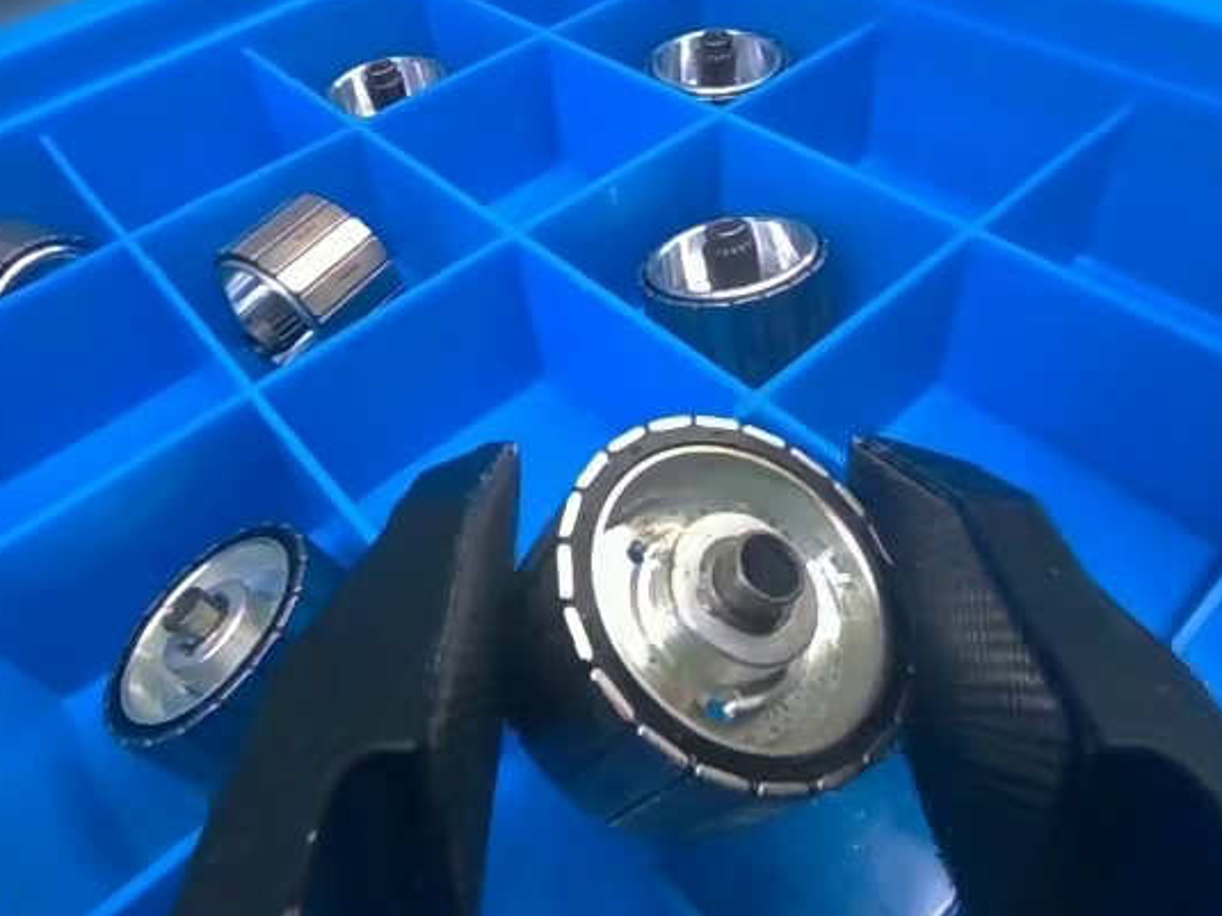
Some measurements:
* **viewer distance to the metal roller at <713, 649>:** 0.08 m
* **width of the metal roller at <713, 649> in scene:** 0.04 m
